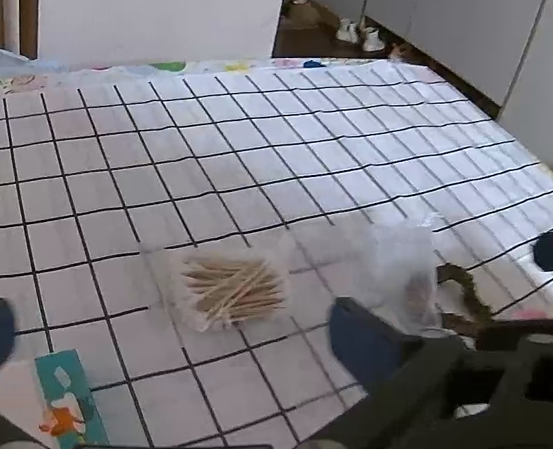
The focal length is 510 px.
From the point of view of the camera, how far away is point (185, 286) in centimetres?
31.4

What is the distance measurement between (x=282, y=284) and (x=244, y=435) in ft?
0.323

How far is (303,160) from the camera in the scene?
471 mm

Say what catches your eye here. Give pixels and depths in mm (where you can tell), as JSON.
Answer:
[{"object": "crumpled clear plastic bag", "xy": [404, 266]}, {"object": "teal tissue pack", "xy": [69, 400], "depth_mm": 232}]

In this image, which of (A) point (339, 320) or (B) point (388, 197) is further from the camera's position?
(B) point (388, 197)

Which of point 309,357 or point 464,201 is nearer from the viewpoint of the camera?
point 309,357

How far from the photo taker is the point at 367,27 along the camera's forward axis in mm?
2691

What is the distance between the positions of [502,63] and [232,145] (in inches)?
79.07

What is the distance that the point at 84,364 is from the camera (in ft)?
0.892

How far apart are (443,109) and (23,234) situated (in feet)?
1.704

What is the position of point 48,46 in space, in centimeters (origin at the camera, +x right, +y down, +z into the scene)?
(-53.4, -42.5, 108.4)

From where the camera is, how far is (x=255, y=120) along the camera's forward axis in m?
0.501

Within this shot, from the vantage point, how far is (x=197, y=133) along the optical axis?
0.463 m

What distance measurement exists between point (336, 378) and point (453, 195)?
256 mm

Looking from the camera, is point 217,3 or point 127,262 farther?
point 217,3

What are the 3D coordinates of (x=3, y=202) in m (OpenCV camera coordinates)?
(-0.202, -0.014, 0.343)

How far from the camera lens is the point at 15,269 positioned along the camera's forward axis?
30.5 centimetres

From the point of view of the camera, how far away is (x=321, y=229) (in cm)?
40.6
